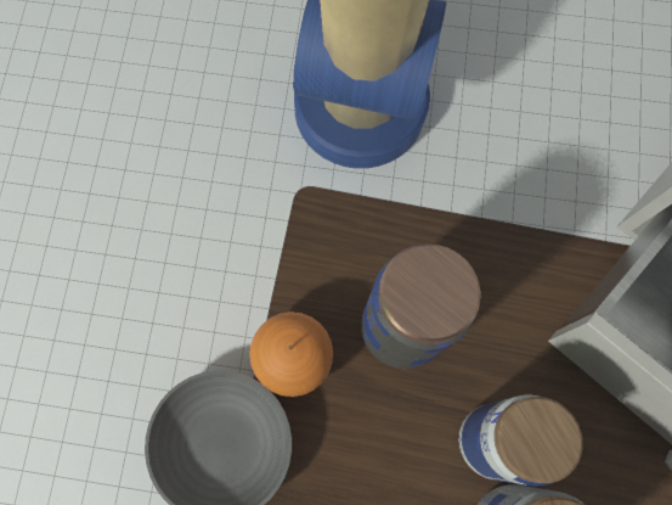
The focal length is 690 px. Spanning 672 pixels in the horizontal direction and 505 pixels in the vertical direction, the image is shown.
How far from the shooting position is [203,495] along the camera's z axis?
0.582 metres

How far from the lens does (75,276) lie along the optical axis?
64.1 centimetres

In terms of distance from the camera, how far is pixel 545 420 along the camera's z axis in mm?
497

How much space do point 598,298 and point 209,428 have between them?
0.348 metres

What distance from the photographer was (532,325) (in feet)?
2.116

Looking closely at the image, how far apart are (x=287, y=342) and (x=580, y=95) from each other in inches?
15.43

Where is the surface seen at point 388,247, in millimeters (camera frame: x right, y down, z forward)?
(49, -4, 660)

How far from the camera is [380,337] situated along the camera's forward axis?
54.2 centimetres

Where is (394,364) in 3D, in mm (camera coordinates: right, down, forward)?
(50, 97, 606)

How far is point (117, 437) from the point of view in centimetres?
60.3

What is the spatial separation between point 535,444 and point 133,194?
16.67 inches

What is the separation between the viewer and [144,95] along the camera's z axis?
27.37 inches

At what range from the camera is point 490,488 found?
0.604 metres

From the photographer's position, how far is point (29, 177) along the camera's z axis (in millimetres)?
667

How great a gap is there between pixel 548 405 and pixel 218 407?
0.912 ft

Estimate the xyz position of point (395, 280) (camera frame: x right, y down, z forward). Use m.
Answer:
(0.042, 0.020, 0.497)
